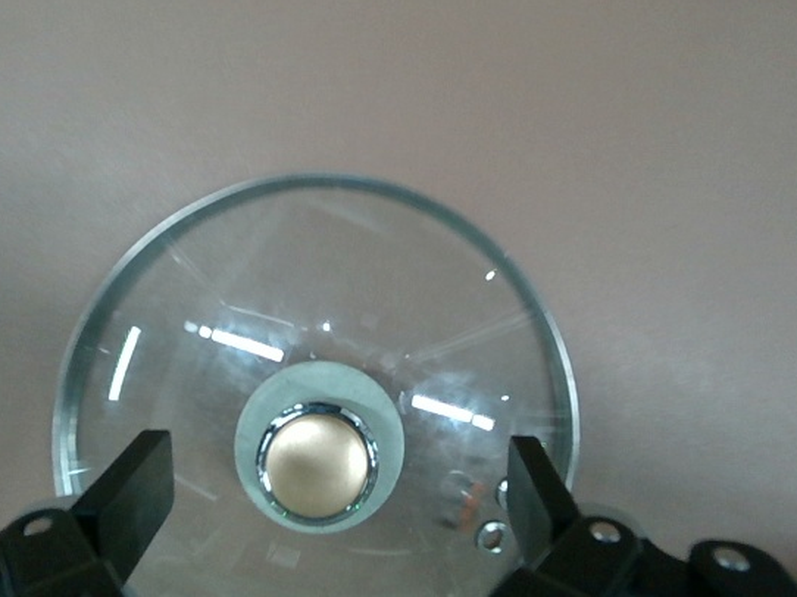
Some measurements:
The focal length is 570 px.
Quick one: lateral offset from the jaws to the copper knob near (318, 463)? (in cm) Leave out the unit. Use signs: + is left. 1.1
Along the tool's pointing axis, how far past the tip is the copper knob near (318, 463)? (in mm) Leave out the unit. 40
